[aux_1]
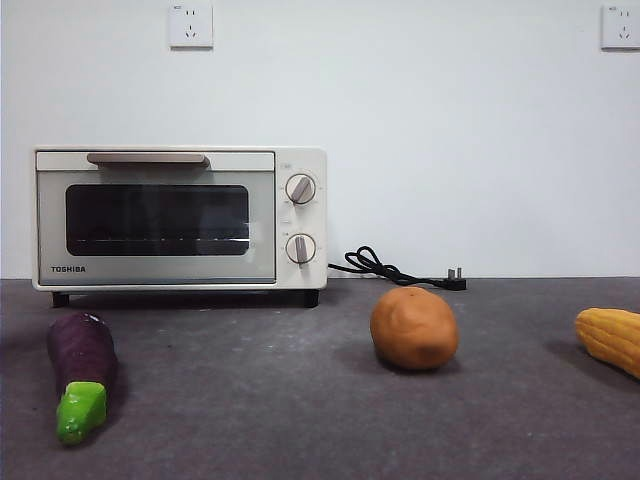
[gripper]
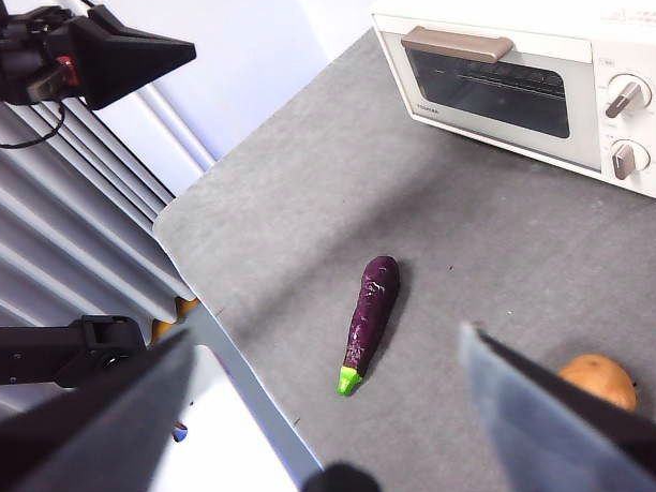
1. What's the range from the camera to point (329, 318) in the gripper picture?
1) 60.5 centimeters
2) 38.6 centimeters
1) 60.5 centimeters
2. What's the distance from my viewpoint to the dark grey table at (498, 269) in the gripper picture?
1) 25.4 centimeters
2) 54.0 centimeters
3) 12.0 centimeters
2) 54.0 centimeters
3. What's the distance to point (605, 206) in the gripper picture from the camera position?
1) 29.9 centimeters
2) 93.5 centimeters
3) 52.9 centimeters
3) 52.9 centimeters
